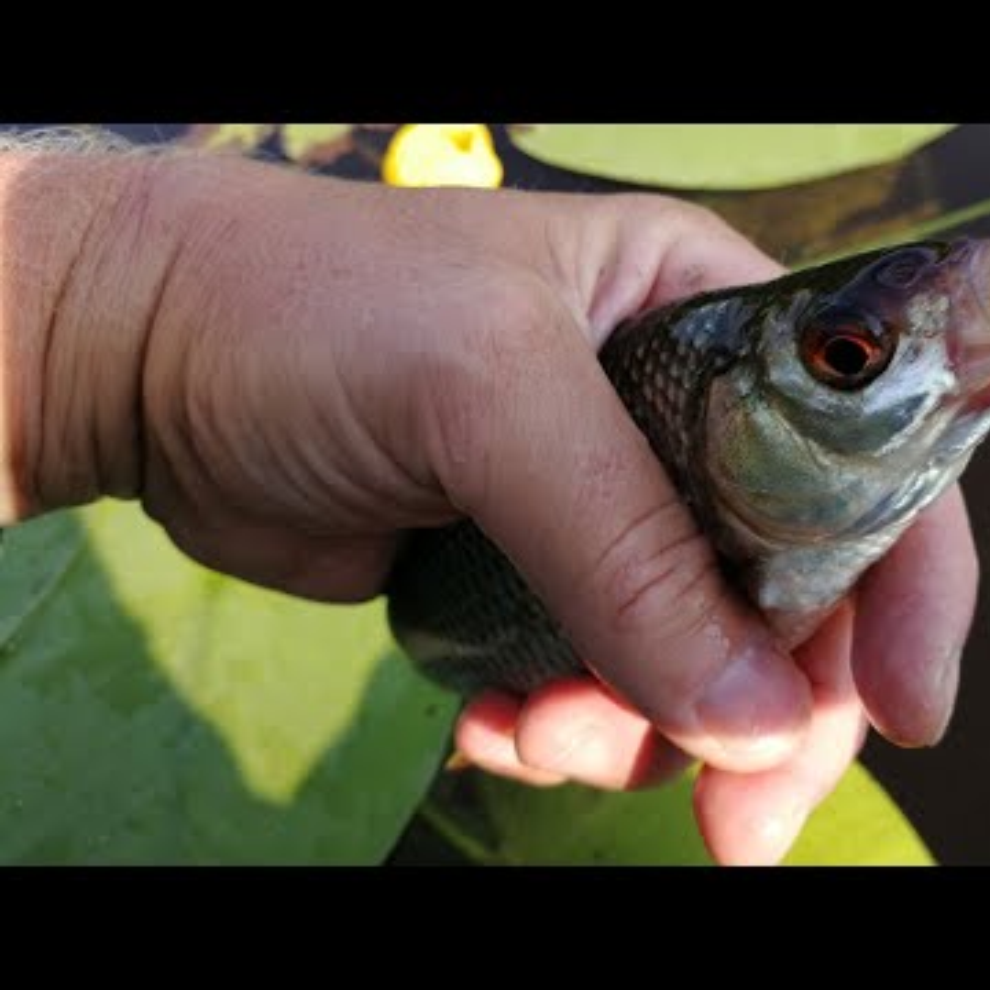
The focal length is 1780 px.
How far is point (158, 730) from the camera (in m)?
0.392
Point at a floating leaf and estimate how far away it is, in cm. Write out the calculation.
Pixel: (677, 831)
Opposite edges: (490, 820), (914, 831)
Apparent size = √((914 - 490)² + (831 - 820)²) = 424 px
True size ≈ 9.0 cm
Depth = focal length · true size / apparent size = 1780 · 9.0 / 424 = 37.8 cm
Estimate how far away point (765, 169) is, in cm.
49.1
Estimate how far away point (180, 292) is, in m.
0.299
